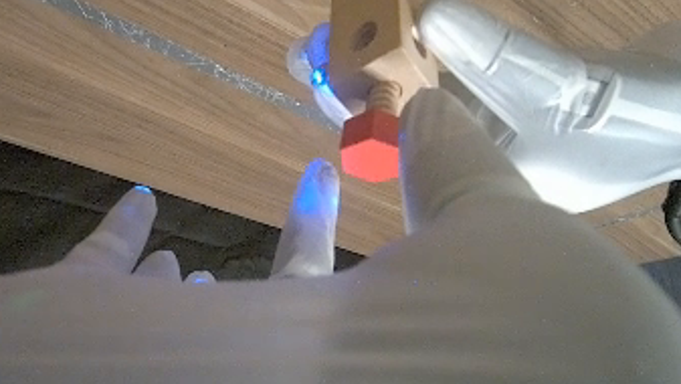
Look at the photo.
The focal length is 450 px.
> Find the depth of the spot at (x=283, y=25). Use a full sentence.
Along the camera's viewing axis, the spot at (x=283, y=25) is 38.0 centimetres out.
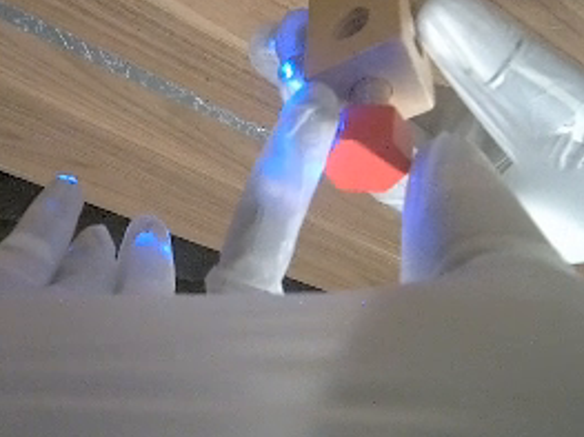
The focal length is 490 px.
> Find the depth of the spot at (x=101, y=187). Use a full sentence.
Along the camera's viewing axis, the spot at (x=101, y=187) is 56.8 centimetres out.
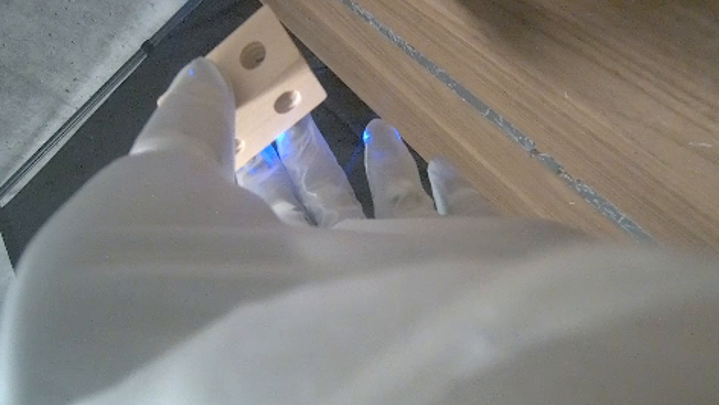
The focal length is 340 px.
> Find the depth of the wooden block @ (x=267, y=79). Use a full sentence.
Along the camera's viewing axis, the wooden block @ (x=267, y=79) is 11.8 centimetres out.
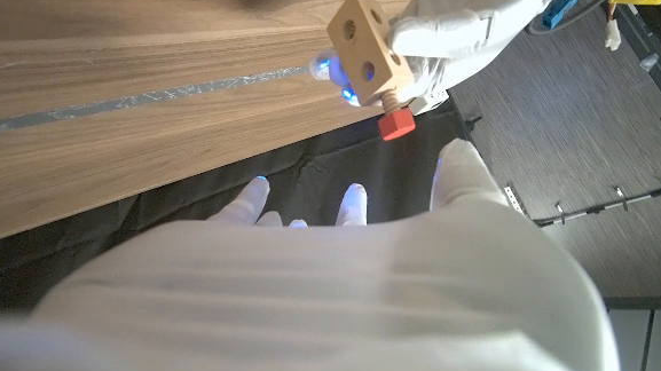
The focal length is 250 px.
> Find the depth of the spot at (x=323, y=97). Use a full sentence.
Along the camera's viewing axis, the spot at (x=323, y=97) is 50.7 centimetres out.
